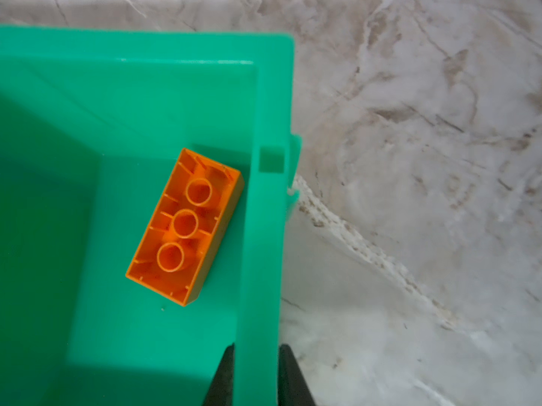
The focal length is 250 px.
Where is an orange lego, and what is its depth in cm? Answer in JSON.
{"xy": [179, 243], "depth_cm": 11.8}
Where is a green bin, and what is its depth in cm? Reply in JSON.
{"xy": [52, 121], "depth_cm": 11.2}
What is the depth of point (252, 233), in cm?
6.6
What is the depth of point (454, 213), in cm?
13.6
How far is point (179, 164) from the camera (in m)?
0.120
